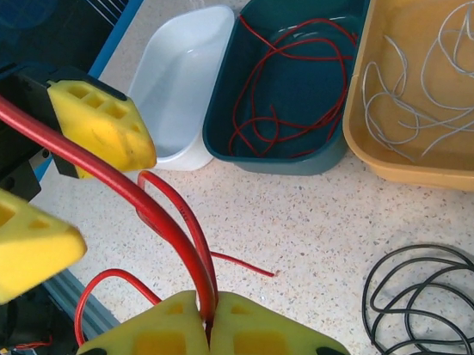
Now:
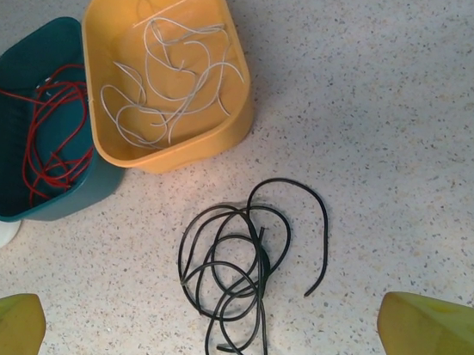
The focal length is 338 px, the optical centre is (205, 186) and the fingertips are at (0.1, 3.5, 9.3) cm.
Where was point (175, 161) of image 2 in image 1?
[416, 179]
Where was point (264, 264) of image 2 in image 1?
out of view
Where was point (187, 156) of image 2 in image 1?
[433, 181]
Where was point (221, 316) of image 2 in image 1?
out of view
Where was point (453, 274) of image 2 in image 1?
out of view
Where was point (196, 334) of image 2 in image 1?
out of view
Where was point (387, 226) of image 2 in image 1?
out of view
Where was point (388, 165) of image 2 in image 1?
out of view
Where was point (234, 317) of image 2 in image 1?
out of view
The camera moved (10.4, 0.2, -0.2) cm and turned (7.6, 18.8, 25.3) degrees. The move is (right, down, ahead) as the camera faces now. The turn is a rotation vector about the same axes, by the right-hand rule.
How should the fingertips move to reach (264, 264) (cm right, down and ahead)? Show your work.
Same point in image 1: out of view, so can't triangulate
Depth by eye: about 30.1 cm
Right of the camera = (x - centre x) * depth / focal length = (264 - 205) * 30.1 / 338 = 5.3 cm
Down from the camera = (y - centre y) * depth / focal length = (264 - 186) * 30.1 / 338 = 6.9 cm
From the fingertips = (right, down, depth) - fingertips = (5.3, 6.9, 30.1) - (0.1, 3.5, 9.3) = (5.2, 3.4, 20.8) cm
Between the fingers? no
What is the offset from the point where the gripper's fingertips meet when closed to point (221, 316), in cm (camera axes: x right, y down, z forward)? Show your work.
Same point in image 1: out of view, so can't triangulate
Depth by eye: about 30.0 cm
Right of the camera = (x - centre x) * depth / focal length = (221 - 205) * 30.0 / 338 = 1.4 cm
Down from the camera = (y - centre y) * depth / focal length = (316 - 186) * 30.0 / 338 = 11.5 cm
From the fingertips = (right, down, depth) - fingertips = (1.4, 11.5, 30.0) - (0.1, 3.5, 9.3) = (1.3, 8.0, 20.7) cm
Between the fingers? no
